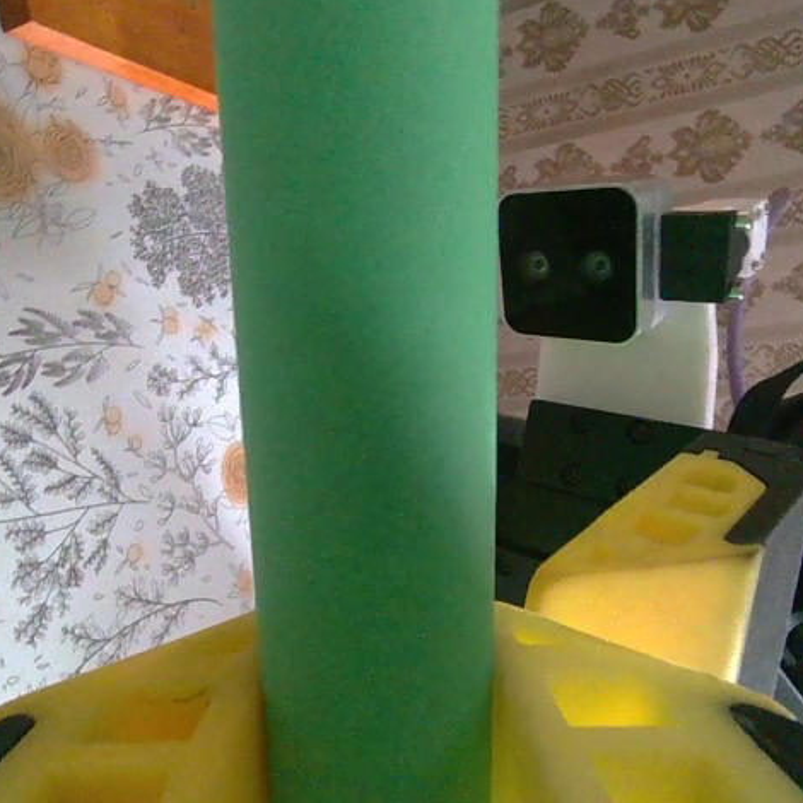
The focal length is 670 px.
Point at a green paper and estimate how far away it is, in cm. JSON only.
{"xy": [356, 89], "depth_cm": 5.6}
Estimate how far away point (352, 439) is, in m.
0.061
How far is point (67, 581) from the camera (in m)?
0.296
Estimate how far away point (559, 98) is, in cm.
68.5
